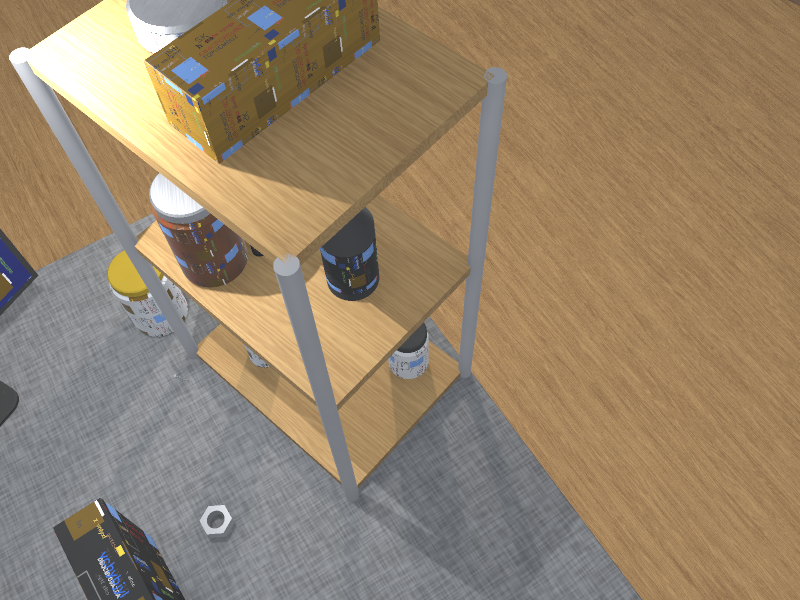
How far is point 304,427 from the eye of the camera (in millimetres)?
1150

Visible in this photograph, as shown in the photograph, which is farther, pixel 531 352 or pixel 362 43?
pixel 531 352

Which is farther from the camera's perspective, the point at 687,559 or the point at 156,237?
the point at 687,559

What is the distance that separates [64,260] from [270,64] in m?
0.86

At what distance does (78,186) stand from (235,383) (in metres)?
1.63

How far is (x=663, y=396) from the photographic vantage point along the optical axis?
212.7cm

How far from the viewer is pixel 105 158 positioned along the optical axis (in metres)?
2.59

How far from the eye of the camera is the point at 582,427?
2.09 m

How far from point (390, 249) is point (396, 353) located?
0.22 m

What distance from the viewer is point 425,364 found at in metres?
1.17

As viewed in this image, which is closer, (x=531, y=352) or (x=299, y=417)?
(x=299, y=417)

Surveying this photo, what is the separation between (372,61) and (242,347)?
640 millimetres

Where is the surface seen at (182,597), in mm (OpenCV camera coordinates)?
(-286, 392, 1041)

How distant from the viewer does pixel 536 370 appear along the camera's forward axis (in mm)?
2174

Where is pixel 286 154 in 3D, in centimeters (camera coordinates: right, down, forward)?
(-9.1, -11.7, 63.7)

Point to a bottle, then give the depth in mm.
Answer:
(352,259), 834 mm

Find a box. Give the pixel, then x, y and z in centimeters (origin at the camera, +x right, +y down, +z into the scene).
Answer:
(256, 65), at (-10.8, -17.7, 59.6)

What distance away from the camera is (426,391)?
117.3cm

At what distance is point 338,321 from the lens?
89.8cm
